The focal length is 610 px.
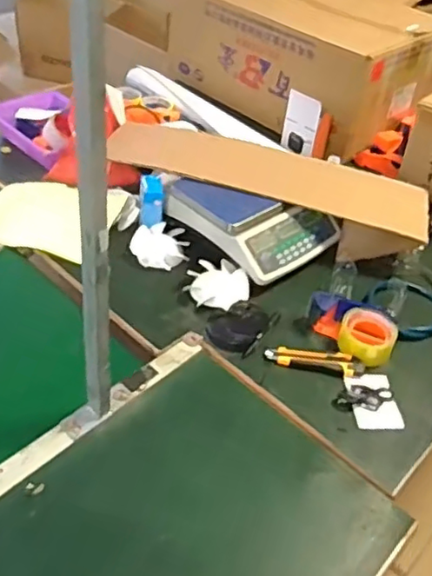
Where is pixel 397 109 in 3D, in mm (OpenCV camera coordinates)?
(466, -456, 1510)

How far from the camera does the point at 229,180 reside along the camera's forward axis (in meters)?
1.277

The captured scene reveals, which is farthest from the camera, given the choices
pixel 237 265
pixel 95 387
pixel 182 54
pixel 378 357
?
pixel 182 54

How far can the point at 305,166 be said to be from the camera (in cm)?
126.1

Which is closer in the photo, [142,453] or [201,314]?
[142,453]

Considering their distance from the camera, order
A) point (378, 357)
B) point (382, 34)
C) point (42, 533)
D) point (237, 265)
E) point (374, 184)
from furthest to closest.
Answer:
1. point (382, 34)
2. point (374, 184)
3. point (237, 265)
4. point (378, 357)
5. point (42, 533)

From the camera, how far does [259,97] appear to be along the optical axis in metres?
1.536

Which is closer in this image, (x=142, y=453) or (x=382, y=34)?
(x=142, y=453)

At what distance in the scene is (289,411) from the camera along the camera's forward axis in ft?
3.103

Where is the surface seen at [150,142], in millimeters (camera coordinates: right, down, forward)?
(-143, -320, 1311)

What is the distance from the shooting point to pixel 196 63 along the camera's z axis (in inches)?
64.09

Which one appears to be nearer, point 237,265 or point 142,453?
point 142,453

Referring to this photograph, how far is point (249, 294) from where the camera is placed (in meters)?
1.078

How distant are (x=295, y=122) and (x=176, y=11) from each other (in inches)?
21.47

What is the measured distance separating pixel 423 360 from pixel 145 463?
0.503m

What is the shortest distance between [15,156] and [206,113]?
1.606 ft

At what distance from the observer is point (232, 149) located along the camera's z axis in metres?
1.302

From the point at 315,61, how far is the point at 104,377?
0.940 metres

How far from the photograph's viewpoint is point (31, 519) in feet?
2.581

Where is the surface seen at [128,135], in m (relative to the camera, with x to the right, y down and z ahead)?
(-0.193, -0.335, 1.308)

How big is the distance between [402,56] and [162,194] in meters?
0.689

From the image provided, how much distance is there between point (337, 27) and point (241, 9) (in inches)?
9.61

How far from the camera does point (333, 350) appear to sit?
3.389ft
